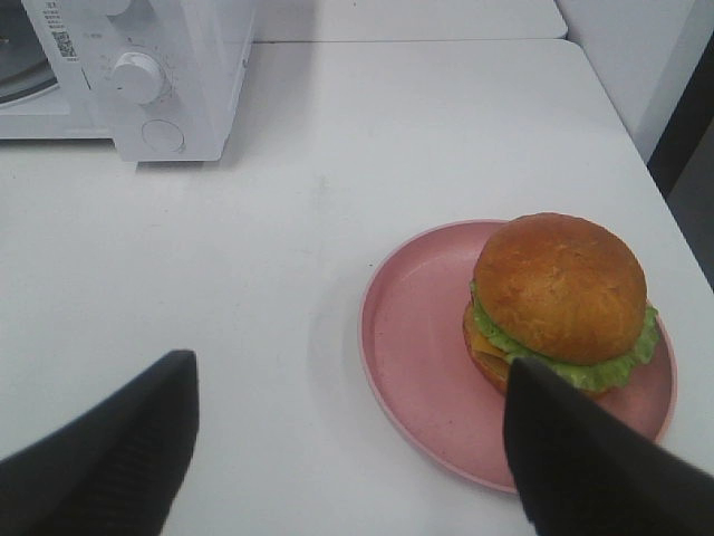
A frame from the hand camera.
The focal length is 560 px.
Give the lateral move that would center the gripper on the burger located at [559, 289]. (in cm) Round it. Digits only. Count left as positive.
-12

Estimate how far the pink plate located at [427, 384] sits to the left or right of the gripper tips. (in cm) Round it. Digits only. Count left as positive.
-5

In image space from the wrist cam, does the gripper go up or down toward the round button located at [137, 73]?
up

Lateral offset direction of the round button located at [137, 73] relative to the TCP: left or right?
left

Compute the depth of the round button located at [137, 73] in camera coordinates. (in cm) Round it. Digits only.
43

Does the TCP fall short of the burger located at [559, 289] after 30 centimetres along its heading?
No

